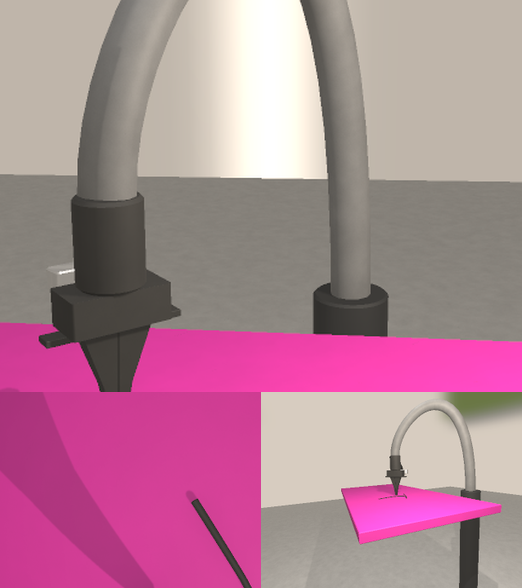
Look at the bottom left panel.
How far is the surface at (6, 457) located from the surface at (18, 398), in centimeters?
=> about 3 cm
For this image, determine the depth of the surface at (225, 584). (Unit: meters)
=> about 0.11 m
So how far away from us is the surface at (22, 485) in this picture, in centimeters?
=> about 13 cm
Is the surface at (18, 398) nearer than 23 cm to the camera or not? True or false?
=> true
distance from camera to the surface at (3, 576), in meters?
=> about 0.13 m
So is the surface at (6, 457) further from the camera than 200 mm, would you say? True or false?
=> false
